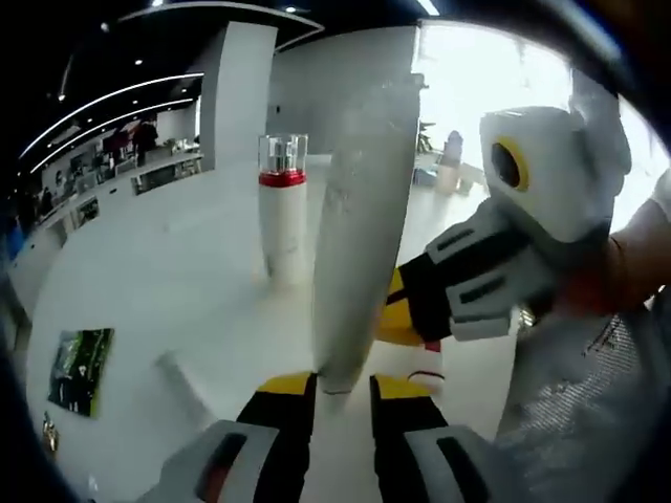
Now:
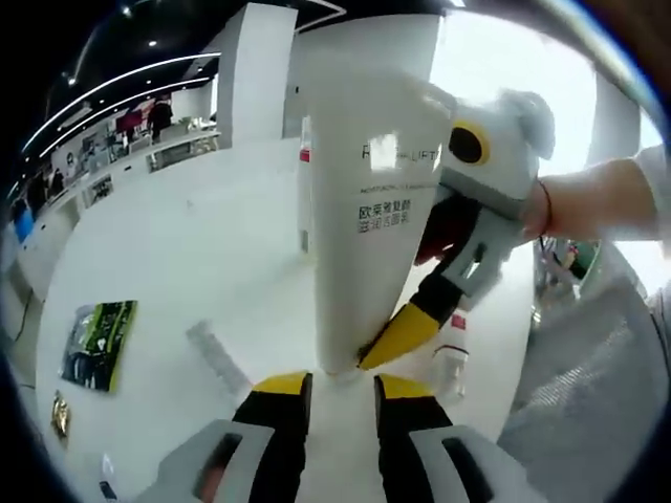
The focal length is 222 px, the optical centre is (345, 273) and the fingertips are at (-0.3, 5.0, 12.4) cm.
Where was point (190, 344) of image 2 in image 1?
[159, 372]
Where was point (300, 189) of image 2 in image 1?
[261, 213]
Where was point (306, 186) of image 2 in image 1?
[265, 210]
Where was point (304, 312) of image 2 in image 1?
[270, 339]
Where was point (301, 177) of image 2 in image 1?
[261, 201]
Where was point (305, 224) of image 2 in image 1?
[268, 249]
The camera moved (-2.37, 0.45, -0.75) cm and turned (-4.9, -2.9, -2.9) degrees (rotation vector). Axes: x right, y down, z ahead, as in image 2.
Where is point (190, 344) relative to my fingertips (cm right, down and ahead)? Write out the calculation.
Same point in image 1: (159, 372)
Lens distortion: too large to triangulate
Estimated depth ≈ 15.9 cm
Right of the camera ≈ -14.1 cm
Down from the camera ≈ 6.5 cm
Offset = (right, down, depth) - fingertips = (-14.1, 6.5, 15.9) - (-0.3, 5.0, 12.4) = (-13.8, 1.5, 3.5) cm
Would closing now pinch that exact spot? no
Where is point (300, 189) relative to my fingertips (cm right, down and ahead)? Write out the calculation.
Same point in image 1: (261, 213)
Lens distortion: too large to triangulate
Estimated depth ≈ 20.6 cm
Right of the camera ≈ -4.4 cm
Down from the camera ≈ -8.4 cm
Offset = (right, down, depth) - fingertips = (-4.4, -8.4, 20.6) - (-0.3, 5.0, 12.4) = (-4.1, -13.4, 8.2) cm
Would closing now pinch that exact spot? no
